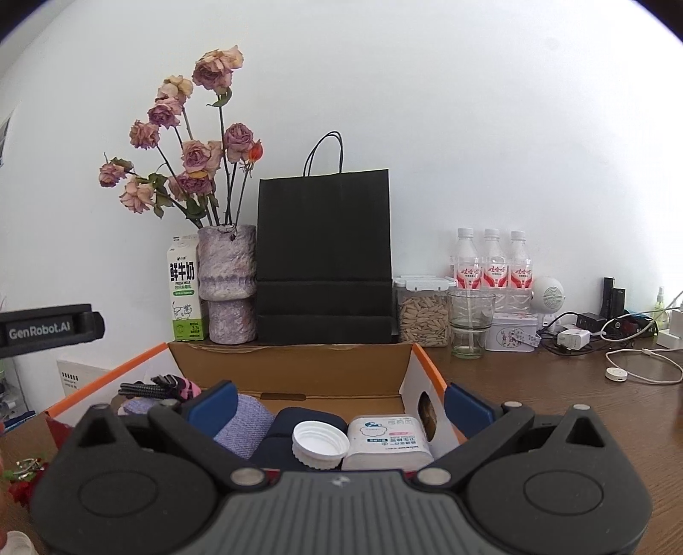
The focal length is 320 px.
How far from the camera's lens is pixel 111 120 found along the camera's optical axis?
2.212 feet

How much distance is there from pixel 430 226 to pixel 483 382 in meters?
0.361

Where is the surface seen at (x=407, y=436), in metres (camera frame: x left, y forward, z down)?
(-0.050, 0.225, 0.097)

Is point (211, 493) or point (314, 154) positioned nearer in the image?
point (211, 493)

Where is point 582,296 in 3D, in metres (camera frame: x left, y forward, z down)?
(-0.589, 0.618, -0.029)

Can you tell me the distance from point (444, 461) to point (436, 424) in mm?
197

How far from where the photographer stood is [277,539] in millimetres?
39

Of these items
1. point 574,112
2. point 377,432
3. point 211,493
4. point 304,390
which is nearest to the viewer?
point 211,493

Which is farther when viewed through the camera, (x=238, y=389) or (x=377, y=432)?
(x=238, y=389)

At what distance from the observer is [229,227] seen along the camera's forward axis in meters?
0.573

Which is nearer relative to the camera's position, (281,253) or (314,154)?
(281,253)

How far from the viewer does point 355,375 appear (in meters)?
0.380

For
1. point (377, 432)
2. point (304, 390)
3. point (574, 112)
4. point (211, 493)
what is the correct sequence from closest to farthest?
point (211, 493) → point (377, 432) → point (304, 390) → point (574, 112)

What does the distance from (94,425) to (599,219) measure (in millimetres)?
915

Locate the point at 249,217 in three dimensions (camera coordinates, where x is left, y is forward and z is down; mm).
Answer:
(211, 682, -206)

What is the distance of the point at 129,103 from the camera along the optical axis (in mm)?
658

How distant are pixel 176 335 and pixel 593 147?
1.130m

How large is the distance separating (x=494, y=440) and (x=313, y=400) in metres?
0.332

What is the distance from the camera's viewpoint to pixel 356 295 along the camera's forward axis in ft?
1.872

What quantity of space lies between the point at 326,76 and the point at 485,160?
0.417 m

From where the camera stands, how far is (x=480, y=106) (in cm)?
57.3

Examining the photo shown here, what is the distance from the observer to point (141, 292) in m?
0.757

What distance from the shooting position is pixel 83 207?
74.0 centimetres
